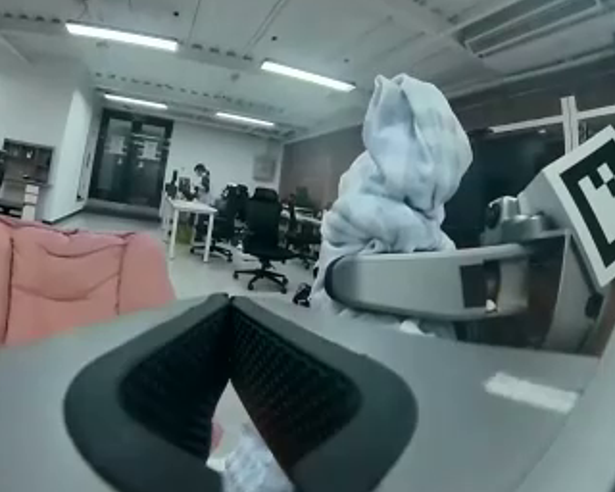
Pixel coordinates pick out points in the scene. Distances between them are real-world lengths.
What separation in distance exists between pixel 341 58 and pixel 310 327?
408.1 centimetres

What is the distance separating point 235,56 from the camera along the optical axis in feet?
11.010

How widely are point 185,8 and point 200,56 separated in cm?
96.6

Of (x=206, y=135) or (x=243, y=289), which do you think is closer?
(x=243, y=289)

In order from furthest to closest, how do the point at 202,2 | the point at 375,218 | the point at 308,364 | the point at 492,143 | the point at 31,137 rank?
1. the point at 31,137
2. the point at 492,143
3. the point at 202,2
4. the point at 375,218
5. the point at 308,364

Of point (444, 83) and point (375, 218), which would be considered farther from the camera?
point (444, 83)

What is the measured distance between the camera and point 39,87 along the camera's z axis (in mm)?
2864

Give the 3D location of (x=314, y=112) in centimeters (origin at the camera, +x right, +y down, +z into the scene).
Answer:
(20.2, -237.4, 493.9)

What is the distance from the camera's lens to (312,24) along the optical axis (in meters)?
2.575

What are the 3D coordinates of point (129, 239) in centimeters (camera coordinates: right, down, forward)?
(-64.4, 0.5, 95.5)

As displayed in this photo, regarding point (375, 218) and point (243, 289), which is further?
point (243, 289)

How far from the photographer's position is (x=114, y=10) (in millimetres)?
2057

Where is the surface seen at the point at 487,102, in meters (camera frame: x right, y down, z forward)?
(2.422, -1.653, 3.353)

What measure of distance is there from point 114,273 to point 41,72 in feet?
16.023

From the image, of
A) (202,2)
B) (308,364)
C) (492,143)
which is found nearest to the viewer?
(308,364)

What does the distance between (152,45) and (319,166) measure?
11.680 ft

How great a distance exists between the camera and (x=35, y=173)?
3.215m

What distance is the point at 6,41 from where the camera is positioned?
6.476ft

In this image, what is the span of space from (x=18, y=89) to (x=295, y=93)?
4815 millimetres

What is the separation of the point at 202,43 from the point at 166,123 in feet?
6.379

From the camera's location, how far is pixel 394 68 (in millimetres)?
3527

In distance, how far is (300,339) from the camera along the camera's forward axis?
0.090m

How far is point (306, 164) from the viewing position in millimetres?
5222
